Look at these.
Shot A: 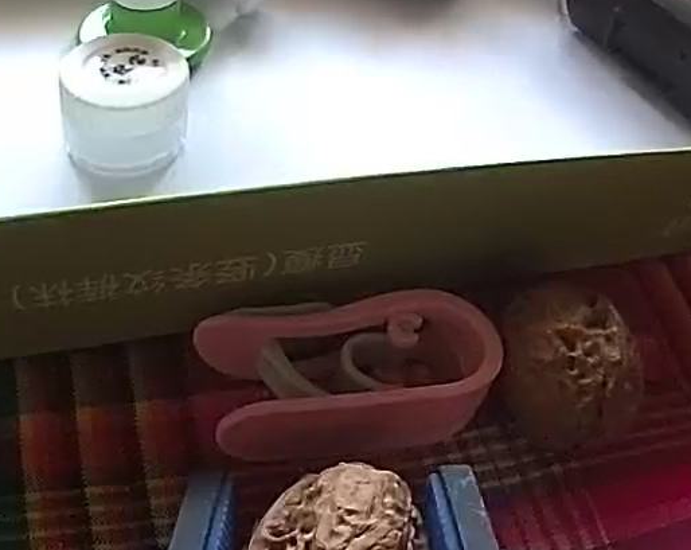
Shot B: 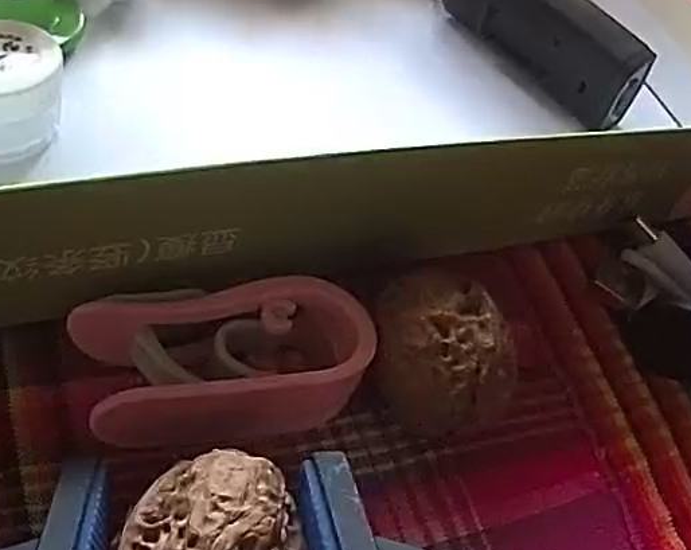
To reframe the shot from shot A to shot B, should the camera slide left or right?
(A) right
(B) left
(A)
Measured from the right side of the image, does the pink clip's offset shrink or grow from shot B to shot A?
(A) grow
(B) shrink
(B)
